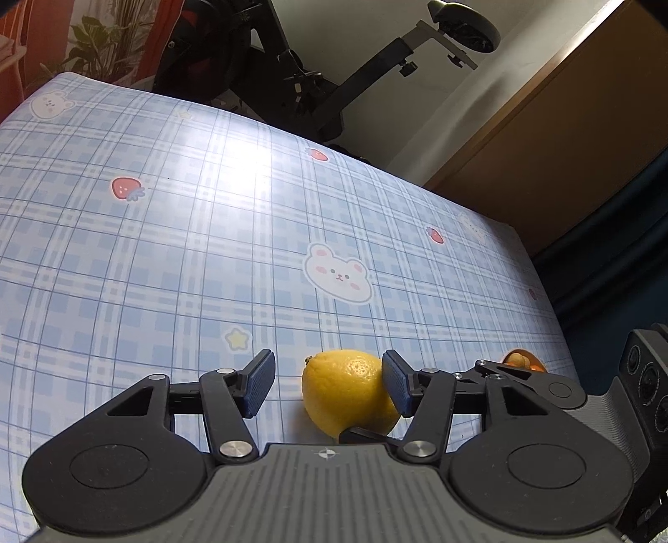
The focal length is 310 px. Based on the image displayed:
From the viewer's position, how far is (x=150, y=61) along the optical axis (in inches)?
24.96

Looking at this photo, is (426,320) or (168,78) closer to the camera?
(426,320)

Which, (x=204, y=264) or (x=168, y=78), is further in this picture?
(x=168, y=78)

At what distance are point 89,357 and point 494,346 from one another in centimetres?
36.4

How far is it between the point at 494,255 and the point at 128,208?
482 mm

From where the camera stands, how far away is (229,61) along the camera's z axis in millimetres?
742

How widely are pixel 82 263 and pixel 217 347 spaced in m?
0.097

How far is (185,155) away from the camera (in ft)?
0.733

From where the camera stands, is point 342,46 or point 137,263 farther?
point 342,46

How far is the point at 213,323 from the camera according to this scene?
170 millimetres

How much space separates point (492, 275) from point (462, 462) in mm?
407

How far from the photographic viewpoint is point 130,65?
55.7 centimetres

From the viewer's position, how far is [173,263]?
174mm

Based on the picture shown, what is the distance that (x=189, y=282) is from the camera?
0.571 ft

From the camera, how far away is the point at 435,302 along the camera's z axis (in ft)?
0.961

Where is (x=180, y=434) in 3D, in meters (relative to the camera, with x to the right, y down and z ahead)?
(-0.074, 0.074, 0.127)

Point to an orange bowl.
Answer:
(520,359)

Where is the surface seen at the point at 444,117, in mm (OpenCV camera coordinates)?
(372, -547, 882)
